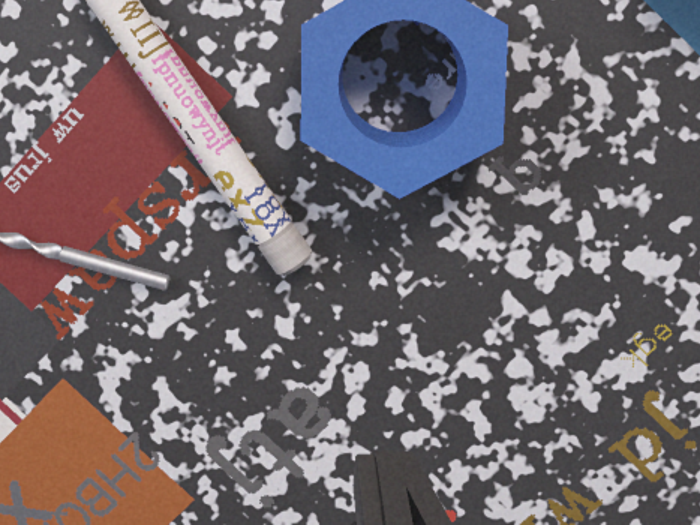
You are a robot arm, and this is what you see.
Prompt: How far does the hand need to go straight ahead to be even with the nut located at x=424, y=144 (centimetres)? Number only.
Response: 7.5

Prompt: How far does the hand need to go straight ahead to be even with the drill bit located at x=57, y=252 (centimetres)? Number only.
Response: 8.8

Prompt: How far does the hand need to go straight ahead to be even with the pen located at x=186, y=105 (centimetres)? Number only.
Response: 9.3

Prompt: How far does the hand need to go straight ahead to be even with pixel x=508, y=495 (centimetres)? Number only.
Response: 5.4

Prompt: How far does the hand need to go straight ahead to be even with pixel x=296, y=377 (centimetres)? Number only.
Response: 7.1

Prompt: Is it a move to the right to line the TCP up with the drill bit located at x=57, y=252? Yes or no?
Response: no

